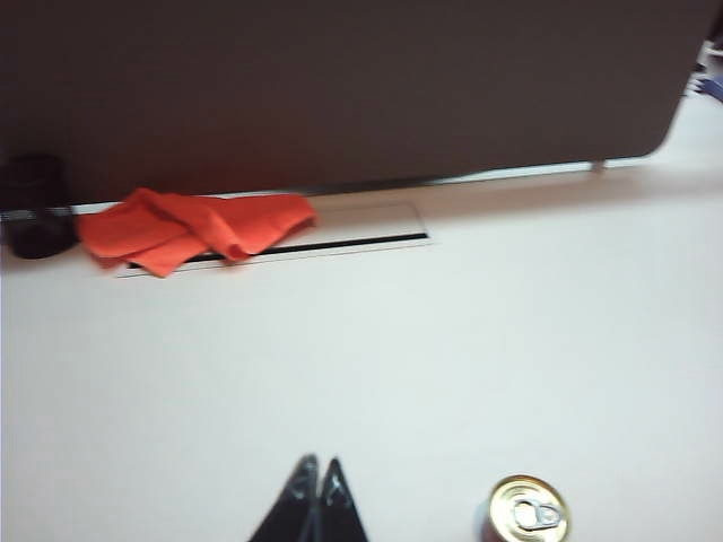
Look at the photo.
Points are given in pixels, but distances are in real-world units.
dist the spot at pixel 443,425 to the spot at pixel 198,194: 47 cm
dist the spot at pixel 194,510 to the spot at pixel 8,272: 42 cm
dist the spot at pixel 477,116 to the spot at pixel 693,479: 50 cm
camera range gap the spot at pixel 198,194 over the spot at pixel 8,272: 10 cm
